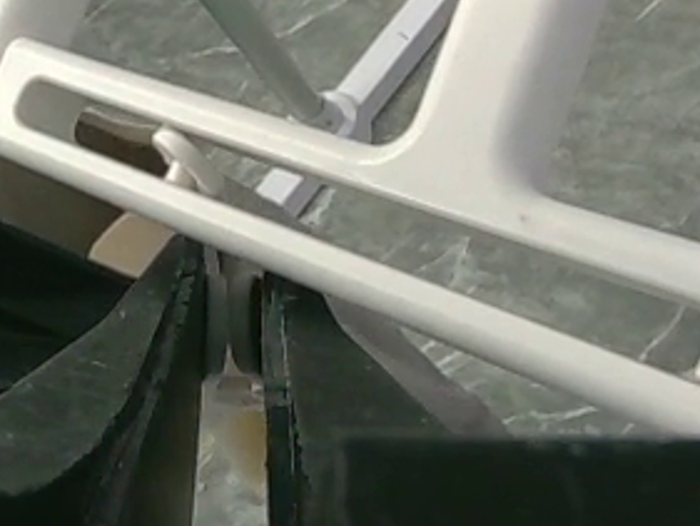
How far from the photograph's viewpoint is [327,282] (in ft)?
0.373

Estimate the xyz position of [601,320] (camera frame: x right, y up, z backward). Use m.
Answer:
(0.134, -0.029, -0.546)

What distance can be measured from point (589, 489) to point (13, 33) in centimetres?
13.7

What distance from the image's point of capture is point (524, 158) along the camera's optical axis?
10.5 cm

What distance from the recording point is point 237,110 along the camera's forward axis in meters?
0.122

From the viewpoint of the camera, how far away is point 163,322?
0.356 feet

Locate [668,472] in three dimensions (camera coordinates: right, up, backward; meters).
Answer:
(0.011, -0.007, -0.035)

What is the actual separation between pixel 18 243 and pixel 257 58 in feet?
1.271

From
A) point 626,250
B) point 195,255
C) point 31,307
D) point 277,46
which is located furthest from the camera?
point 277,46

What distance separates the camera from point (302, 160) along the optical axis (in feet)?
0.371

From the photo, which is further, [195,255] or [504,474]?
[195,255]

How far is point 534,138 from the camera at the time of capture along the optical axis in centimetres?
10.6

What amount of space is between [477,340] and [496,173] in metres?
0.017

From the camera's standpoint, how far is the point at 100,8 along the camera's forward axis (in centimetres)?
91.3

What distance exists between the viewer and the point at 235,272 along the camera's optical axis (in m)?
0.133

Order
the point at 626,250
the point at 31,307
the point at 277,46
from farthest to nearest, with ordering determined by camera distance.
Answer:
the point at 277,46, the point at 31,307, the point at 626,250

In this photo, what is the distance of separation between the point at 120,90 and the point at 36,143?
17 millimetres

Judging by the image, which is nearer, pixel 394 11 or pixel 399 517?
pixel 399 517

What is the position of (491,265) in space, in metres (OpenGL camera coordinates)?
(0.083, 0.000, -0.590)

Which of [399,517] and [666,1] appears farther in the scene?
[666,1]

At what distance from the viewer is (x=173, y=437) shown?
108 mm

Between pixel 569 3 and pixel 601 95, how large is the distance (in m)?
0.532

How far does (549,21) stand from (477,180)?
0.019 meters
